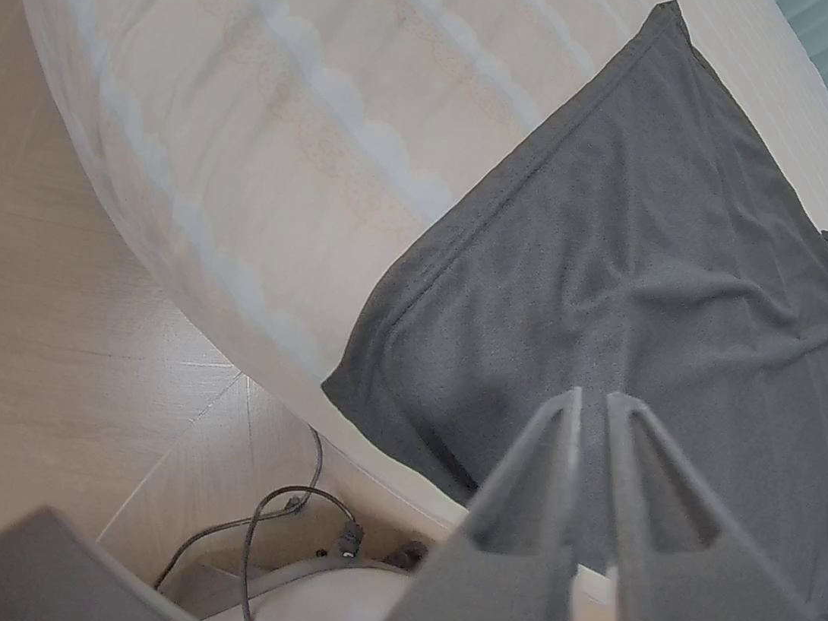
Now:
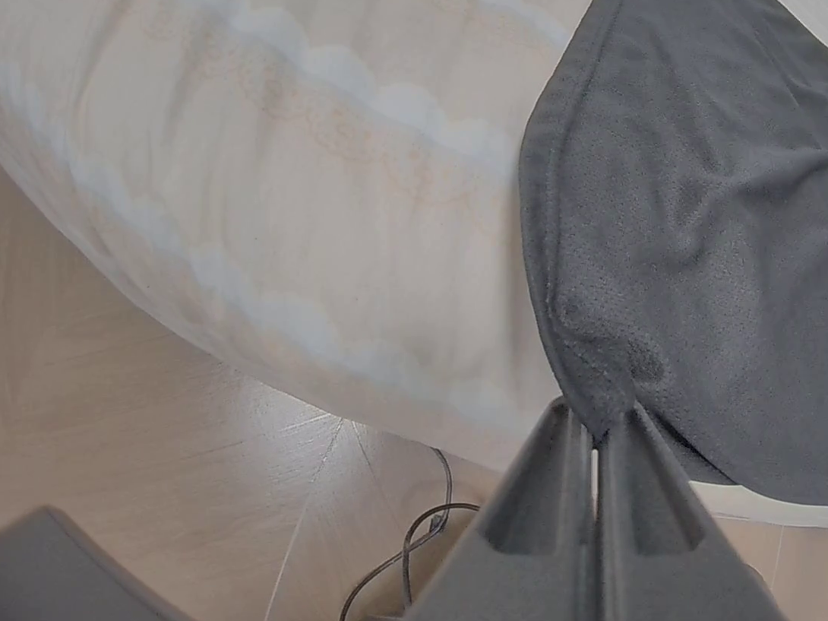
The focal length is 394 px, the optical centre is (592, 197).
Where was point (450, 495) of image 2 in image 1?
[315, 480]
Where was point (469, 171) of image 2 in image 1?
[409, 211]
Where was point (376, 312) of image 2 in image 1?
[300, 294]
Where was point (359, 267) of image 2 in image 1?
[299, 256]
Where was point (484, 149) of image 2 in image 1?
[428, 197]
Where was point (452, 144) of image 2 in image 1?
[404, 185]
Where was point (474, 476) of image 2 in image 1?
[343, 471]
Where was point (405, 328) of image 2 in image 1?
[317, 315]
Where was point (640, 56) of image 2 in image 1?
[594, 155]
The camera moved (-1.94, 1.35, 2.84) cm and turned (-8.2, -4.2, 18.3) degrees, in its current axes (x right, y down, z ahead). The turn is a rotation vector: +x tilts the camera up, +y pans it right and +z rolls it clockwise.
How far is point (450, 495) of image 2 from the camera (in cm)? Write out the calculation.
Same point in image 1: (315, 480)
Lens distortion: too large to triangulate
Depth ≈ 40.0 cm
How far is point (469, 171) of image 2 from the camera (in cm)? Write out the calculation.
Same point in image 1: (409, 211)
Lens distortion: too large to triangulate
Depth ≈ 12.3 cm
